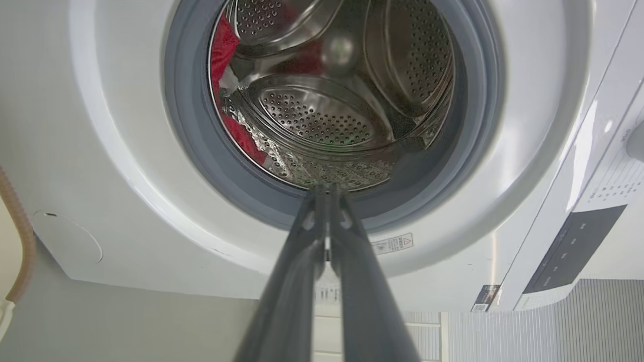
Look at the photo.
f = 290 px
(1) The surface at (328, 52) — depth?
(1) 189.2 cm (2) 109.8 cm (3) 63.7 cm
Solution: (3)
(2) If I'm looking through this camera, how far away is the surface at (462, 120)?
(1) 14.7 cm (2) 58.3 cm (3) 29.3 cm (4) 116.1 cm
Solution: (3)
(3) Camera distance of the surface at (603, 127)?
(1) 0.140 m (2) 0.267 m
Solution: (2)
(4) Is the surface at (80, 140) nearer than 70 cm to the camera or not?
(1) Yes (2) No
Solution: (1)
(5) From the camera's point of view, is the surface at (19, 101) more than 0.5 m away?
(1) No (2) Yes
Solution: (1)
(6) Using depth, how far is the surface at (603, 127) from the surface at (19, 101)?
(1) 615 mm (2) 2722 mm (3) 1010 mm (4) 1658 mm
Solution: (1)
